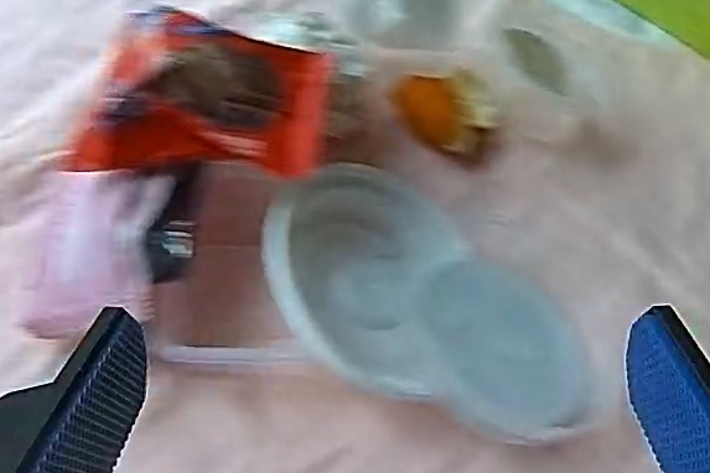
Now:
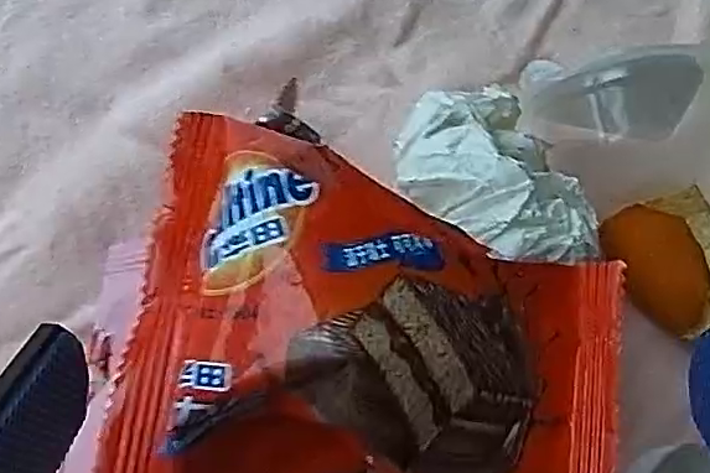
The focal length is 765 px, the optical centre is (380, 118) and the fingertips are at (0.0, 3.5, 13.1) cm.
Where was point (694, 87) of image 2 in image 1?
[450, 3]
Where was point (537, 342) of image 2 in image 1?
[284, 79]
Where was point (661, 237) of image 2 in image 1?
[428, 91]
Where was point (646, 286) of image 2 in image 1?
[417, 118]
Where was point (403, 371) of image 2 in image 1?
[204, 73]
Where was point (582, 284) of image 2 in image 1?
[312, 61]
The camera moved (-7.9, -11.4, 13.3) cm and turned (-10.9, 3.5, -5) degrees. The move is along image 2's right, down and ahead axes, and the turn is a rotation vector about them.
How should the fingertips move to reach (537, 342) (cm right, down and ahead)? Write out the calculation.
Match in image 1: (284, 79)
Lens distortion: small
With the camera's turn undone = (284, 79) rotated by (10.9, -3.5, 5) degrees = (243, -82)
Parallax in y = -82 - 342 = -424 px
Pixels from centre = -82 - 118 = -200 px
Depth = (focal length * move down - pixels from centre * move ahead) / parallax = (765 * (-11.4) - (-200) * 13.3) / (-424) = (-8721 - (-2660)) / (-424) = -6061 / (-424) = 14.3 cm
Right of the camera: about 3.1 cm
Down from the camera: about 4.4 cm
Offset = (right, down, depth) - fingertips = (3.1, 4.4, 14.3) - (0.0, 3.5, 13.1) = (3.1, 0.9, 1.2) cm
Between the fingers? maybe
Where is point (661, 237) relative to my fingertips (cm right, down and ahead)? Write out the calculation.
Match in image 1: (428, 91)
Lens distortion: significant, but it mostly cancels in the depth
With the camera's turn undone = (428, 91) rotated by (10.9, -3.5, 5) degrees = (390, -55)
Parallax in y = -55 - 237 = -292 px
Pixels from centre = -55 - 118 = -173 px
Depth = (focal length * move down - pixels from centre * move ahead) / parallax = (765 * (-11.4) - (-173) * 13.3) / (-292) = (-8721 - (-2300.9)) / (-292) = -6420.1 / (-292) = 22.0 cm
Right of the camera: about 8.5 cm
Down from the camera: about 3.6 cm
Offset = (right, down, depth) - fingertips = (8.5, 3.6, 22.0) - (0.0, 3.5, 13.1) = (8.5, 0.1, 8.9) cm
Between the fingers? no
